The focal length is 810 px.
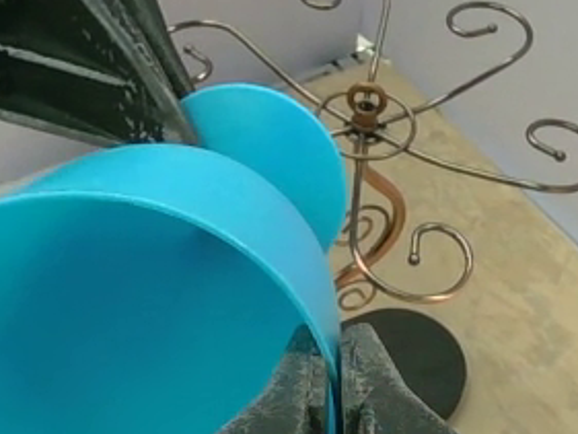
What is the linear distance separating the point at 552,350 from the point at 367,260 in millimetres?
272

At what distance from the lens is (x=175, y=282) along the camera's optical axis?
181 millimetres

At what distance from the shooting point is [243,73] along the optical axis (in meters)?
0.99

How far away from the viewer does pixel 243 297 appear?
0.591 ft

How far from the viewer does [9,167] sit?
901 millimetres

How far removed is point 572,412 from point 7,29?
0.57 metres

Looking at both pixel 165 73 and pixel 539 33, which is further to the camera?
pixel 539 33

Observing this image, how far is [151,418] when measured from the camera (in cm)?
17.5

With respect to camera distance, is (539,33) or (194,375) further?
(539,33)

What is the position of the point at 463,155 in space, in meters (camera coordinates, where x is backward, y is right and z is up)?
(-0.894, 0.196, 0.068)

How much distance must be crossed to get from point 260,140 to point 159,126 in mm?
34

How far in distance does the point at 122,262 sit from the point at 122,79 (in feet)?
0.37

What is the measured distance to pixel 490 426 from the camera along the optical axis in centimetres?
67.0

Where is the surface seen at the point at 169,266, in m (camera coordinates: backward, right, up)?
(-0.181, -0.026, -0.011)

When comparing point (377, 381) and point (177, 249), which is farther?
point (177, 249)

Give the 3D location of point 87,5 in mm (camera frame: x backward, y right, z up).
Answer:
(-262, -63, 66)

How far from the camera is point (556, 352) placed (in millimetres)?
719

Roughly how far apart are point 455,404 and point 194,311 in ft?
1.74

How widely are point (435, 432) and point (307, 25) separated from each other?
0.94m

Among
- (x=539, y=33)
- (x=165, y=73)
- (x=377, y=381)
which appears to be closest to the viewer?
(x=377, y=381)

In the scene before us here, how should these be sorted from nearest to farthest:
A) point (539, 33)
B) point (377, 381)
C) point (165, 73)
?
1. point (377, 381)
2. point (165, 73)
3. point (539, 33)

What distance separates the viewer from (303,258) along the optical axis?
0.14 meters

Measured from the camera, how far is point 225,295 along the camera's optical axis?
18.1cm
